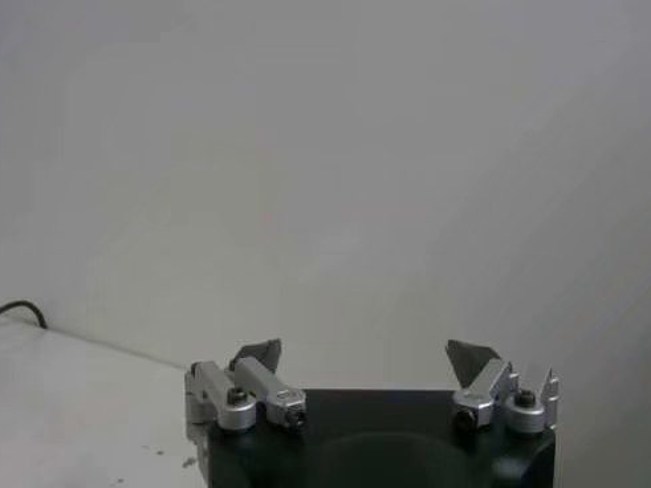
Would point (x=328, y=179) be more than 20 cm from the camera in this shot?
Yes

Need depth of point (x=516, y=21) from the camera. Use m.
0.454 m

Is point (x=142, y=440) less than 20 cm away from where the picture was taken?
No

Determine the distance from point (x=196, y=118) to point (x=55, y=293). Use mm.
303 mm

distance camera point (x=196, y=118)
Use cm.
53.0 cm

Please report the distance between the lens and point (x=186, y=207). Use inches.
21.5 in

